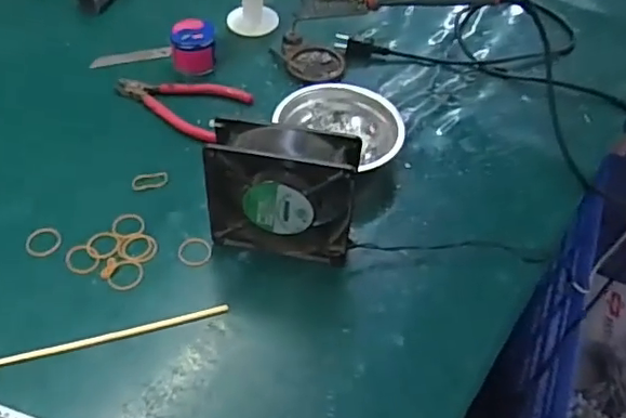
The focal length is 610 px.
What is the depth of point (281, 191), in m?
0.49
